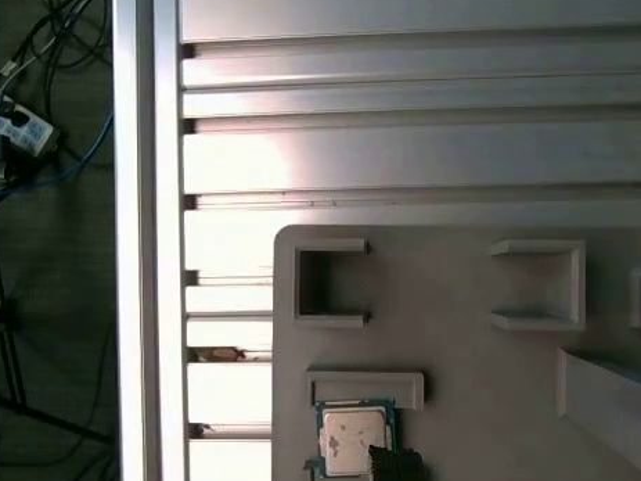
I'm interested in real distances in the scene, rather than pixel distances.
Q1. The spot at pixel (x=335, y=289) from the spot at pixel (x=409, y=309), distance?
A1. around 38 millimeters

Q2. From this vantage point, how far off is the spot at pixel (x=29, y=60)?
A2. around 1215 millimeters

Q3. depth from camera for the spot at pixel (x=409, y=309)
A3. around 269 millimeters

Q4. If you measured from the camera, would the spot at pixel (x=29, y=466) or the spot at pixel (x=566, y=136) be closer?
A4. the spot at pixel (x=566, y=136)

Q5. From this vantage point, how far off is the spot at pixel (x=335, y=270)?
A5. around 274 millimeters

Q6. Between the spot at pixel (x=335, y=270) and the spot at pixel (x=29, y=466), how far is it?
A6. around 1197 millimeters

